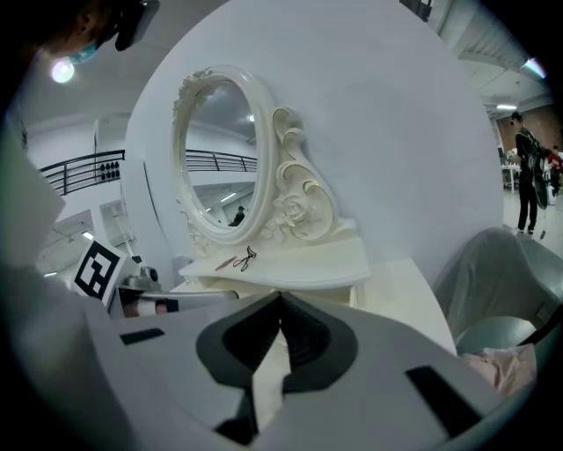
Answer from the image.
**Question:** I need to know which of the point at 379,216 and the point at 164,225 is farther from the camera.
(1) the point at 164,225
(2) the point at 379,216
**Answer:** (1) the point at 164,225

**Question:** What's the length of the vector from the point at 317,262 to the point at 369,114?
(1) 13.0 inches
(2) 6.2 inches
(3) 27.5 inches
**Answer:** (1) 13.0 inches

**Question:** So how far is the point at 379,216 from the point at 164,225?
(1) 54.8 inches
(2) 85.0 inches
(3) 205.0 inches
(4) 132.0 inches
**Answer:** (1) 54.8 inches

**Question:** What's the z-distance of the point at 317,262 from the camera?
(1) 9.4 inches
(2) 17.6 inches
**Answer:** (1) 9.4 inches

